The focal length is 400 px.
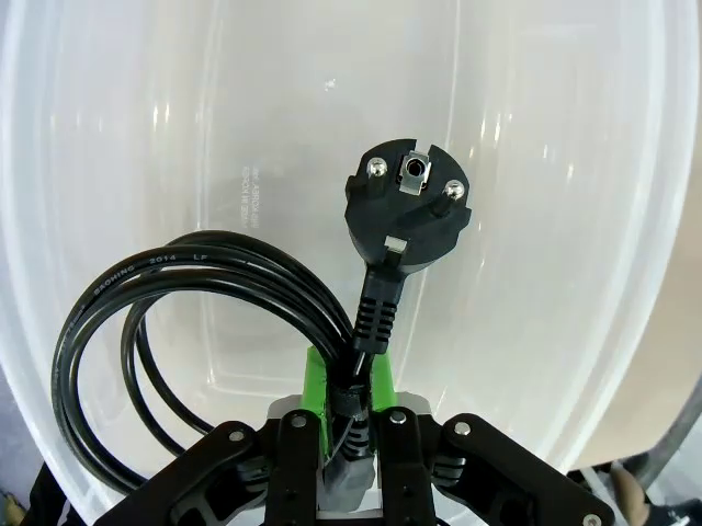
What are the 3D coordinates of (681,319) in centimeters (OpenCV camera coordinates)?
(30.4, 4.5, 27.1)

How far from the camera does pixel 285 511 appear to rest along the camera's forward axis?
7.2 cm

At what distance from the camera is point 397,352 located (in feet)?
0.79

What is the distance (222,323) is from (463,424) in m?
0.15

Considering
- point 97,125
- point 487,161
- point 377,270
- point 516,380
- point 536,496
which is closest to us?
point 536,496

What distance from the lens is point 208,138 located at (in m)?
0.17

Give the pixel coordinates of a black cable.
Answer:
(264, 273)

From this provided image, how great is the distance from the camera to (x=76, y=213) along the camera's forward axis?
18.0 cm

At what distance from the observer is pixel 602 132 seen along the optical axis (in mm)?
199

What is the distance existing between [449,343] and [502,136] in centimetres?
13.0

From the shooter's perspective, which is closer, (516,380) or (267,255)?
(267,255)

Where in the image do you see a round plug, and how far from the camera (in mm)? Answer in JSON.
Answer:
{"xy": [406, 202], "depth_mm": 112}

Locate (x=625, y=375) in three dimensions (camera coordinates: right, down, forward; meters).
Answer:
(0.246, 0.094, 0.286)

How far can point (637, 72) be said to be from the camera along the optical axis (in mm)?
184

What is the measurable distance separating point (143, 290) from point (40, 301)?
0.491ft

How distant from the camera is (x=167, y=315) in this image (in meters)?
0.21

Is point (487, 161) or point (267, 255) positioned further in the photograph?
point (487, 161)

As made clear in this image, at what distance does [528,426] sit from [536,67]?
10.61 inches

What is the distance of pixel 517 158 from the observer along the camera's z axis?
0.664 ft
